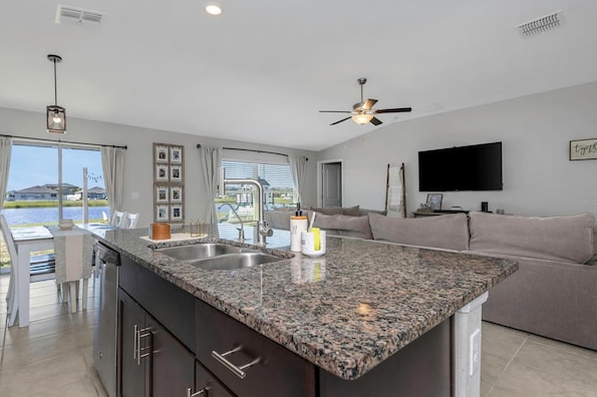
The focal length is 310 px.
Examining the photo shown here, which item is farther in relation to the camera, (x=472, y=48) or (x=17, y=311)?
(x=472, y=48)

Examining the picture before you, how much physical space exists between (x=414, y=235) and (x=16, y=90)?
5.12 meters

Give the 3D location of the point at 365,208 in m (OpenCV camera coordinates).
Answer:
(1.59, 0.23, 7.27)

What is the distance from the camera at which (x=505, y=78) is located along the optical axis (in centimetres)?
443

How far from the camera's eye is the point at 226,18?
2929 mm

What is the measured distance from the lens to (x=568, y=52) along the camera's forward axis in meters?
3.77

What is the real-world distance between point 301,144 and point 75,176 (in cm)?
471

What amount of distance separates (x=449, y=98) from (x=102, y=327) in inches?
220

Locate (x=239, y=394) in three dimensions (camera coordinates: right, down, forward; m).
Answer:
(-0.14, 0.46, 0.72)

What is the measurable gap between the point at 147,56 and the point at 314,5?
1.98 m

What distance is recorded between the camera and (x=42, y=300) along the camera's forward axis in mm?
3397

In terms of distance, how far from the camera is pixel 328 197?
8636mm

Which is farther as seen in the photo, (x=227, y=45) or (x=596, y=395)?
(x=227, y=45)

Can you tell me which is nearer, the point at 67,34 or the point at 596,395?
the point at 596,395

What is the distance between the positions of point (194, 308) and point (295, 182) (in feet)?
23.1

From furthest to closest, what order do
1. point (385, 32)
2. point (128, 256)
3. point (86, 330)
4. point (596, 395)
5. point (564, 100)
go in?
point (564, 100), point (385, 32), point (86, 330), point (596, 395), point (128, 256)

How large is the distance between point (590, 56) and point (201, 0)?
15.2 feet

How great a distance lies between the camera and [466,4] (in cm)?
292

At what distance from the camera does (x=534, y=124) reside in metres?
4.99

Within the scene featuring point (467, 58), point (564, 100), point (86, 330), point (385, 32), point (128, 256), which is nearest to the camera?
point (128, 256)

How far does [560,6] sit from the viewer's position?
2977mm

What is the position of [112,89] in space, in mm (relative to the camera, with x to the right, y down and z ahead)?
(-2510, -1468, 4112)

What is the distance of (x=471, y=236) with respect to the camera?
273cm
